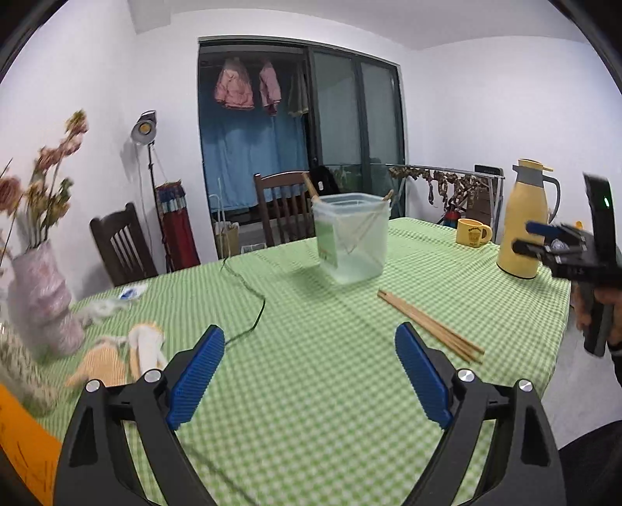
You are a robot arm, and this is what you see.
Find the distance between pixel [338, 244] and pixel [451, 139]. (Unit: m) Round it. 2.7
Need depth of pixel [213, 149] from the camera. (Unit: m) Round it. 2.7
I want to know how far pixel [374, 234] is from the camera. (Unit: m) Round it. 0.5
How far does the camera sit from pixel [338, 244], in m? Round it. 0.5
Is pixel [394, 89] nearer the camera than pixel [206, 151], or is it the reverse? pixel [394, 89]
